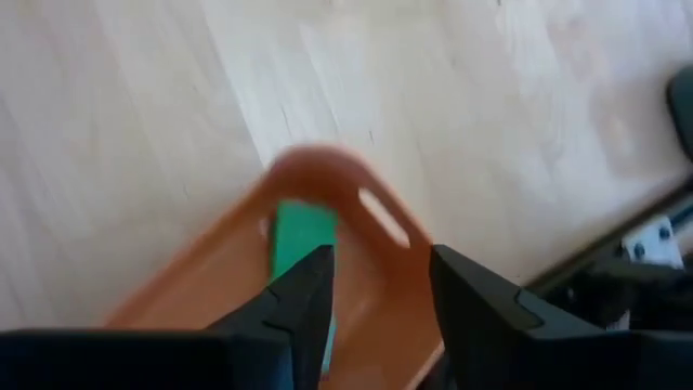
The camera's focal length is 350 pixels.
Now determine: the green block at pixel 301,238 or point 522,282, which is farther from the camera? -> Point 522,282
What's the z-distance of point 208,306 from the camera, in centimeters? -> Approx. 17.2 cm
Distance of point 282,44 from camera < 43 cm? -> Yes
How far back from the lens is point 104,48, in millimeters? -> Approx. 166 mm
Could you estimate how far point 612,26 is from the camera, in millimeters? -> Approx. 288 mm
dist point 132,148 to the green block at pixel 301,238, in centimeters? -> Approx. 9.2 cm
